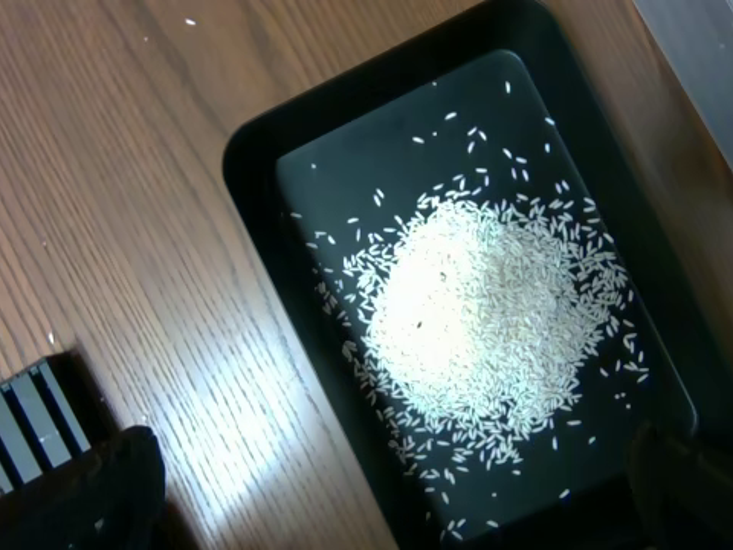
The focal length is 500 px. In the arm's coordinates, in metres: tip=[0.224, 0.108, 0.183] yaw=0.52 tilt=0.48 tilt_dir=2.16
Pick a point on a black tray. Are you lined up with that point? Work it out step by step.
Black tray: at (324, 150)
Where the gripper would land: (401, 341)
Gap right in the image ≈ -0.045 m
Gap up in the image ≈ 0.110 m
Image right, in the arm's axes = (cos(yaw), sin(yaw)) = (cos(0.52), sin(0.52)) = (0.868, 0.497)
Image up, in the arm's axes = (-sin(yaw), cos(yaw)) = (-0.497, 0.868)
Move = gap right * image right + gap up * image up = -0.045 * (0.868, 0.497) + 0.110 * (-0.497, 0.868) = (-0.094, 0.073) m
Goal = tip + move = (0.224, 0.108) + (-0.094, 0.073) = (0.130, 0.181) m
Distance to move = sqrt((-0.094)^2 + 0.073^2) = 0.119 m
Lined up (within 0.02 m)? 0.119 >= 0.02, so no
